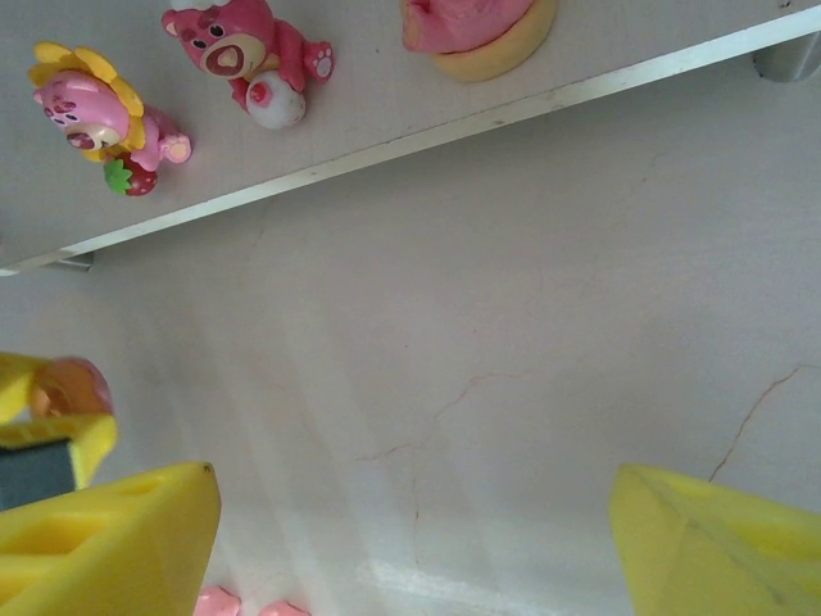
### For this frame, decide whether the end effector is aligned with the pink bear located at (235, 39) to within 4.9 cm. (Y/N)
N

### Measure how far the pink plastic piglet located at (221, 597) sits above or below the gripper's centerline in the wrist view. Answer in cm.
Down 22.1 cm

### How far ahead along the tool axis is the pink bear located at (235, 39) from the TCP in cm?
13.3 cm

### 20 cm forward along the gripper axis — would that still leave it short of the pink plastic piglet located at (221, 597)? (Y/N)
N

